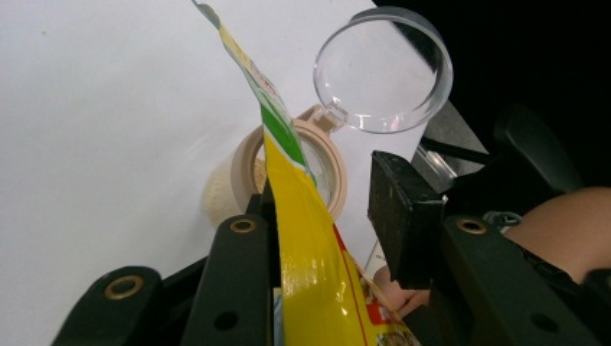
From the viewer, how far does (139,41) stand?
0.864ft

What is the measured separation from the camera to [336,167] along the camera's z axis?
0.22 m

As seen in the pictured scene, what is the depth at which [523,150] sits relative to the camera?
36.4 cm

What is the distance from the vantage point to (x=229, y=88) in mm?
297

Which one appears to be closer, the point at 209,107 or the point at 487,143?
the point at 209,107

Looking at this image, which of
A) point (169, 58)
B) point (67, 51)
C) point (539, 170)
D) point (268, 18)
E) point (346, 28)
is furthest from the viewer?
point (539, 170)

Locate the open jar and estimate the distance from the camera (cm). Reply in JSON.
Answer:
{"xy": [336, 179], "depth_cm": 22.2}

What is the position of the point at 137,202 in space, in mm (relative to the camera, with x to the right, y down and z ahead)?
(-127, 22, 235)

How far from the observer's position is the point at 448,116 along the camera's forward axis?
5.053ft

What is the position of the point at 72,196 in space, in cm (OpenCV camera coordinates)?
(-16.1, 1.6, 21.5)

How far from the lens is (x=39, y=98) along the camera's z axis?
21.9 centimetres

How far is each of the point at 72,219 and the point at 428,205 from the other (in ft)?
0.77

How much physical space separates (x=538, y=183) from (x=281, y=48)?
34.2cm

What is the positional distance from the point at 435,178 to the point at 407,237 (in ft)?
4.77

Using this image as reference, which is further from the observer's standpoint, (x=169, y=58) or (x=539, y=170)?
(x=539, y=170)

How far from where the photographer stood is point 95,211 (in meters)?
0.22

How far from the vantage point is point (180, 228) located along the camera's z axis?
0.808 ft
